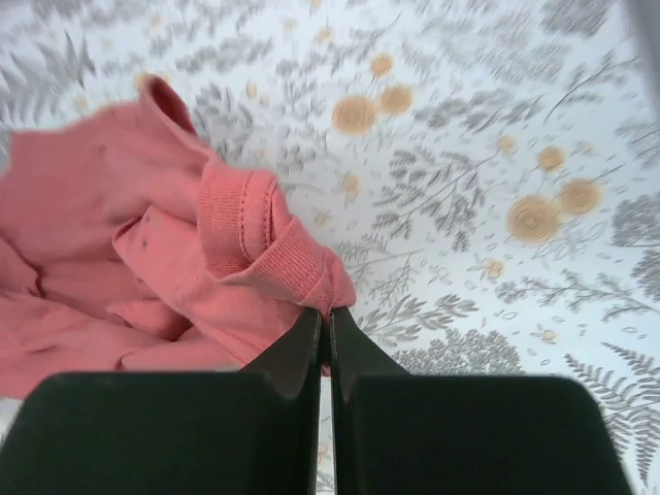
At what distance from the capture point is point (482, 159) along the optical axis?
348 millimetres

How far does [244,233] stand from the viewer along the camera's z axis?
14.5 cm

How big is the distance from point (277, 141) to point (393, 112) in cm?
11.1

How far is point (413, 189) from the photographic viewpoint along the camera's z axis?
1.163 feet

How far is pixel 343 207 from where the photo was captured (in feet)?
1.191

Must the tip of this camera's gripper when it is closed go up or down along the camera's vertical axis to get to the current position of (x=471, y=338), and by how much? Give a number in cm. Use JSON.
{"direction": "down", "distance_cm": 5.1}

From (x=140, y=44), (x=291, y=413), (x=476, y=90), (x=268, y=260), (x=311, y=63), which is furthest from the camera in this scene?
(x=140, y=44)

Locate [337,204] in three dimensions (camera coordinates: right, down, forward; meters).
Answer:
(0.007, -0.043, 0.364)

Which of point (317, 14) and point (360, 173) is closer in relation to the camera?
point (360, 173)

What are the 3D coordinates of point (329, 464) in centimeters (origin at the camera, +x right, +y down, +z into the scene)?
(0.0, 3.3, 6.2)

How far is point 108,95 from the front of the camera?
42.8 centimetres

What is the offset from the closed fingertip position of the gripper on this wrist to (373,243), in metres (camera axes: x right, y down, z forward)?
(0.039, -0.026, 0.204)

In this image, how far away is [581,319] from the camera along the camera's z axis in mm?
315

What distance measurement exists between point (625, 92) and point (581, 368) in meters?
0.232

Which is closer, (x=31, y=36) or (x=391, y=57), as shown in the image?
(x=391, y=57)

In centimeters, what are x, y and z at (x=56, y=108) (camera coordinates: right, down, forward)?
(-30.0, -15.7, 43.8)

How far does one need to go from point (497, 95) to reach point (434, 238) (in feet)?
0.459

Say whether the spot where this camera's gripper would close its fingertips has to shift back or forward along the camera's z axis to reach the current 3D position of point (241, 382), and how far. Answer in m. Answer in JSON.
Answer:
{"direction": "back", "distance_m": 0.114}

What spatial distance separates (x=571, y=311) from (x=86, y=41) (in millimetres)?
556

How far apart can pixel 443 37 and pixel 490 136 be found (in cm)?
10.6

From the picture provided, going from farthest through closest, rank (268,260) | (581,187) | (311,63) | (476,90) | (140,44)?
(140,44), (311,63), (476,90), (581,187), (268,260)

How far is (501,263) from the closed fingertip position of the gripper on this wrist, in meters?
0.231

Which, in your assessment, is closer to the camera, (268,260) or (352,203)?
(268,260)

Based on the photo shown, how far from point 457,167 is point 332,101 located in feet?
0.432

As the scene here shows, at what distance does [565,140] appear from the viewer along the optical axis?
0.338 meters

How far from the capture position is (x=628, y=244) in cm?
31.7

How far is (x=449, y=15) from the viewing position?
37.4 cm
